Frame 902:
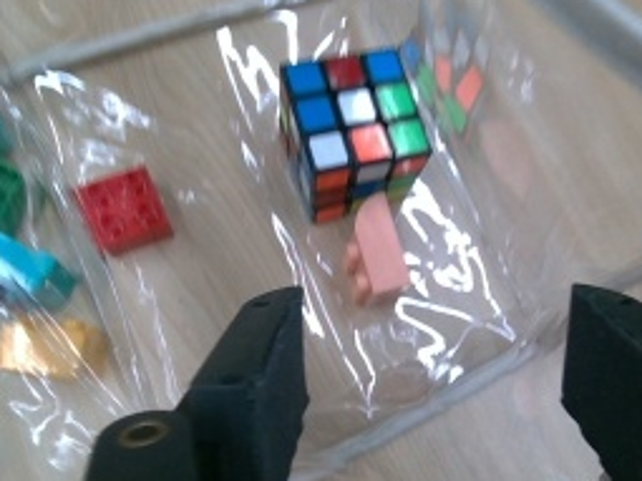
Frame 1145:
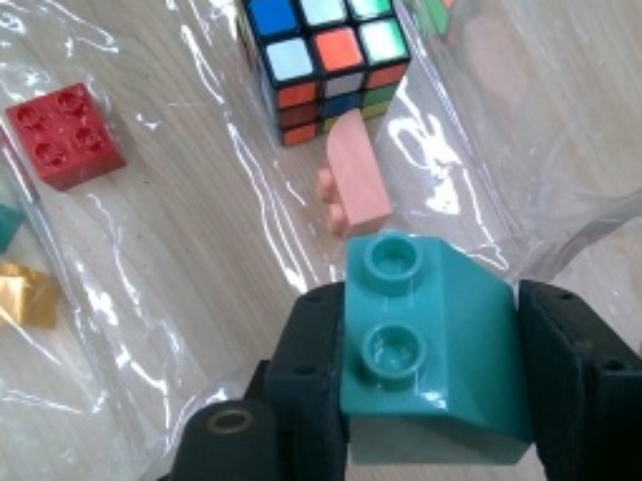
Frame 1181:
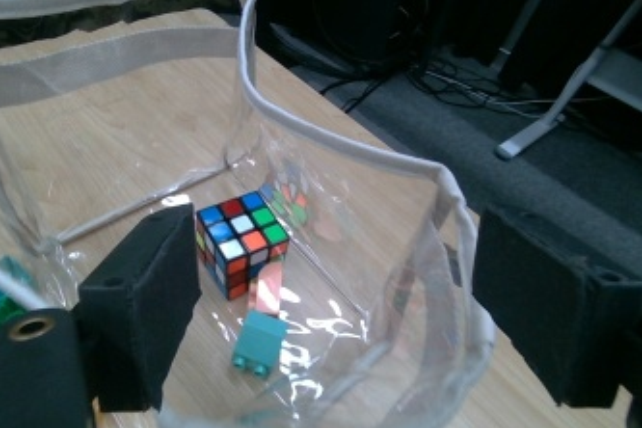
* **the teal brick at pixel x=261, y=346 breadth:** 3.2 cm.
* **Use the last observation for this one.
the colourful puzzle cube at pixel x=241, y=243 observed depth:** 32.1 cm.
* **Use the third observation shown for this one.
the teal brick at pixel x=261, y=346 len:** 4.6 cm.
